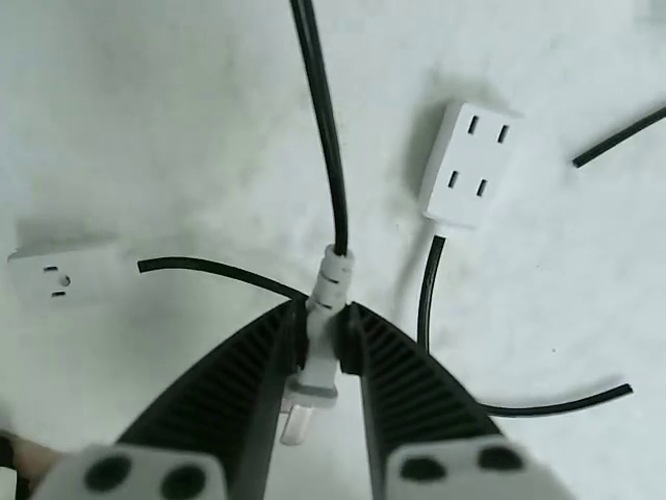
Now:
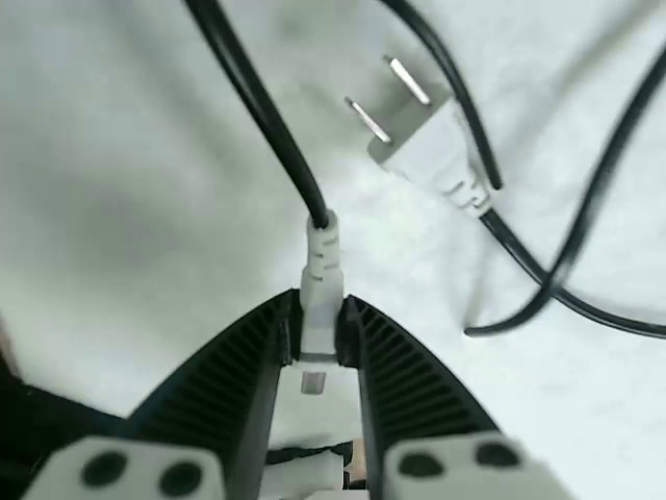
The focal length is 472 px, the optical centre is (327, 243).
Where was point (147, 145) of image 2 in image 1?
[186, 356]
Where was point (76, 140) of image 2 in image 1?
[150, 362]
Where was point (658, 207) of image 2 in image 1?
[483, 323]
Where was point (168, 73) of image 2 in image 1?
[190, 318]
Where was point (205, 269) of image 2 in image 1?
hidden
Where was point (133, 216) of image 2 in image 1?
hidden
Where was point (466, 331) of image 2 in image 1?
hidden
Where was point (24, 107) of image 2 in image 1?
[123, 352]
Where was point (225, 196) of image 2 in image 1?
hidden
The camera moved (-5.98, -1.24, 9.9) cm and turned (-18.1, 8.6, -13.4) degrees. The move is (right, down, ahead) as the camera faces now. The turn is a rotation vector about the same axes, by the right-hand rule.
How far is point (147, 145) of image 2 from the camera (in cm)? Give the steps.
Same point in image 1: (186, 356)
Lens distortion: small
Corrected for the turn = (186, 356) rotated by (18.1, -8.6, 13.4) degrees = (101, 162)
Shift in x = 101 - 147 = -46 px
Pixels from centre = 101 - 327 = -226 px
Depth = (focal length * move right - pixels from centre * move ahead) / shift = (472 * (-5.98) - (-226) * 9.9) / (-46) = (-2822.56 - (-2237.4)) / (-46) = -585.16 / (-46) = 12.7 cm
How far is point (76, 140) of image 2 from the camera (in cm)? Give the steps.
Same point in image 1: (150, 362)
Lens distortion: small
Corrected for the turn = (150, 362) rotated by (18.1, -8.6, 13.4) degrees = (61, 159)
Shift in y = 159 - 140 = 19 px
Pixels from centre = 159 - 243 = -84 px
Depth = (focal length * move down - pixels from centre * move ahead) / shift = (472 * (-1.24) - (-84) * 9.9) / 19 = (-585.28 - (-831.6)) / 19 = 246.32 / 19 = 13.0 cm
